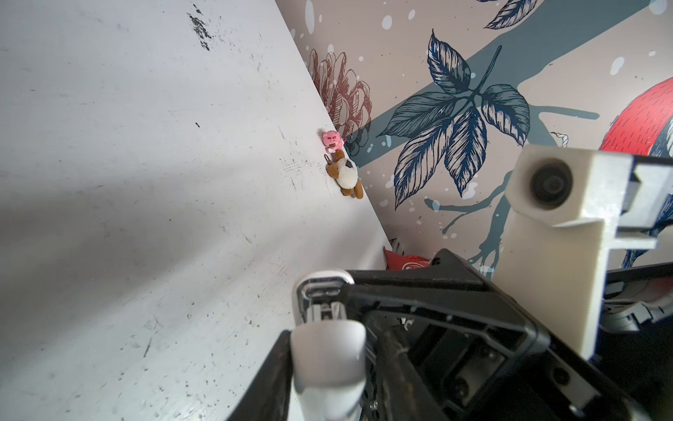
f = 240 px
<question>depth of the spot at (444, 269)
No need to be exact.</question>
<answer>5 in</answer>
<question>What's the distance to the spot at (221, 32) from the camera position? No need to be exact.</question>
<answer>14 in</answer>
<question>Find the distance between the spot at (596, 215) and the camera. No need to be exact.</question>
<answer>4 in</answer>
